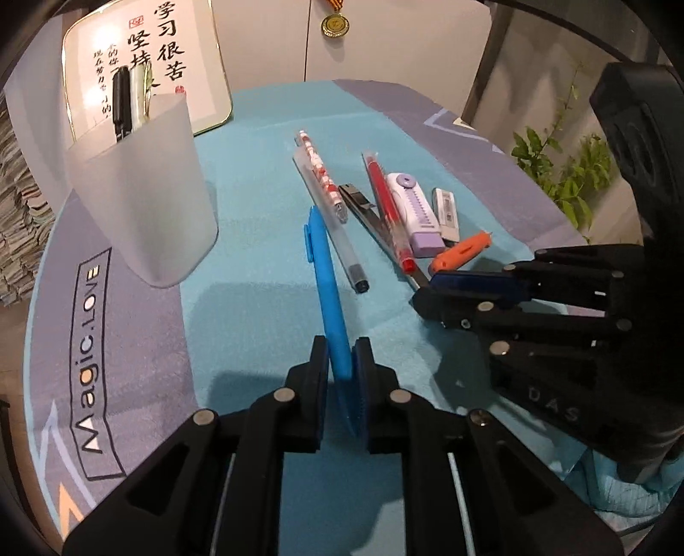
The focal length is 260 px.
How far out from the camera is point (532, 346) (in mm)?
67

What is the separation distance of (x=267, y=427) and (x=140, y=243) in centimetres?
10.9

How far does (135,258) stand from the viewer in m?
0.109

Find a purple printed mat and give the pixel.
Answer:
(94, 342)

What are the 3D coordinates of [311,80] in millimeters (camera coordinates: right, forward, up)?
(-78, 497, 482)

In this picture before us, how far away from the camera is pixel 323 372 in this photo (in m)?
0.093

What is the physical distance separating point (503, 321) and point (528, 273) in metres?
0.046

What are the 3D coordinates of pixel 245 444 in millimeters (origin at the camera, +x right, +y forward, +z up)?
(-25, 54, -42)

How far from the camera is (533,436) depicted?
10.3 cm

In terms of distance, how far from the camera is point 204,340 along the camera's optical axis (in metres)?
0.121

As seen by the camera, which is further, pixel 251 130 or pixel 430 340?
pixel 251 130

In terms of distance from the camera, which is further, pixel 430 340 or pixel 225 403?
pixel 430 340

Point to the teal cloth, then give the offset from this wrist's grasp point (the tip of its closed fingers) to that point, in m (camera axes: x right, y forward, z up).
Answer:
(256, 149), offset (-0.083, 0.088, 0.158)

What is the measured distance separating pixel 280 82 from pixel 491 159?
1.648 ft

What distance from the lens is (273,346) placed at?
0.124 metres

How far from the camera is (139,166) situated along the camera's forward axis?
7.6 cm

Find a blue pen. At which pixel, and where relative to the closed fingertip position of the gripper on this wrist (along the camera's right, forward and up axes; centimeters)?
[326, 278], offset (-0.9, 1.3, 3.5)

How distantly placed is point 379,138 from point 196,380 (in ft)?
0.891

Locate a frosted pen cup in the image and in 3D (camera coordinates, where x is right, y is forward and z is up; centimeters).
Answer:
[149, 192], at (-8.7, 8.9, 3.9)

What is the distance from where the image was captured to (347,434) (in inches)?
4.10

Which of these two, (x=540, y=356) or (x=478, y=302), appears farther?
(x=478, y=302)

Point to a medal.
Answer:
(336, 23)

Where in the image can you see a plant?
(564,170)
